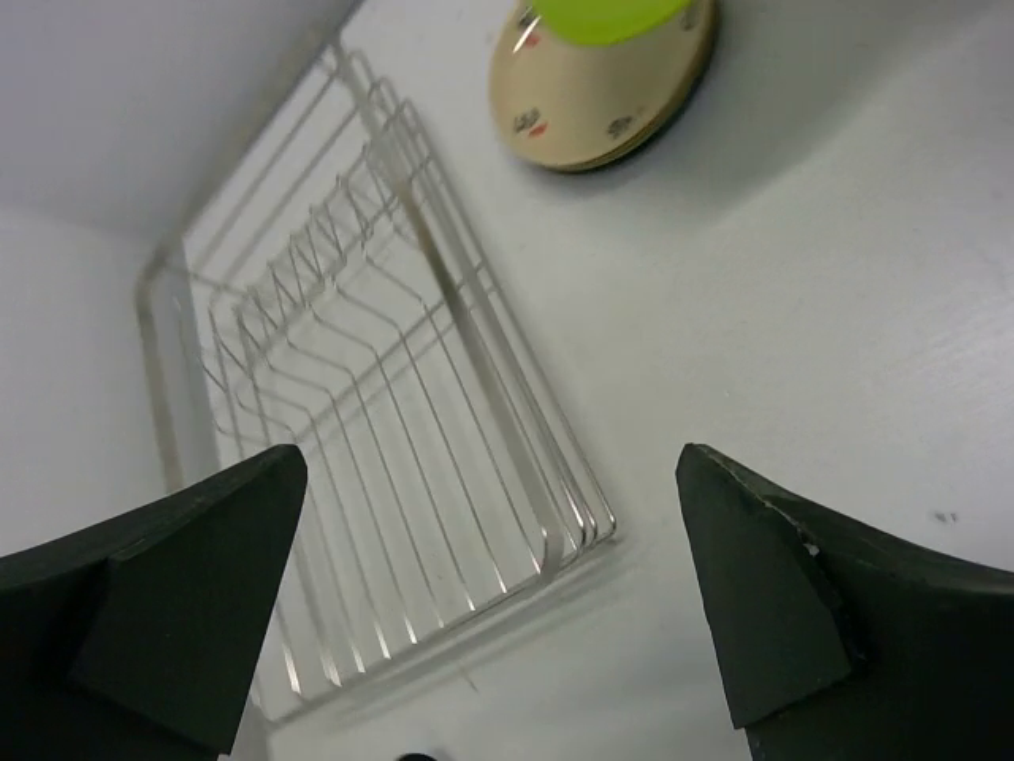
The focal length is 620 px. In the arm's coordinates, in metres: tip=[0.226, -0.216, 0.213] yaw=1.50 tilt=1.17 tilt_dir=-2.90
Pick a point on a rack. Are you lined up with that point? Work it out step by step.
Rack: at (452, 508)
Spot straight below the gripper: (741, 468)
Offset right in the picture ≈ -0.199 m
Offset up in the picture ≈ -0.021 m
Picture right, in the arm's axes = (cos(yaw), sin(yaw)) = (cos(1.50), sin(1.50)) = (0.071, 0.997)
Picture up, in the arm's axes = (-sin(yaw), cos(yaw)) = (-0.997, 0.071)
Move = offset right × picture right + offset up × picture up = -0.199 × (0.071, 0.997) + (-0.021) × (-0.997, 0.071) = (0.007, -0.200) m
Goal = tip + move = (0.226, -0.216) + (0.007, -0.200) = (0.233, -0.416) m
Distance to move = √(0.007² + (-0.200)²) = 0.200 m
Lined up (within 0.02 m)? 0.200 ≥ 0.02, so no
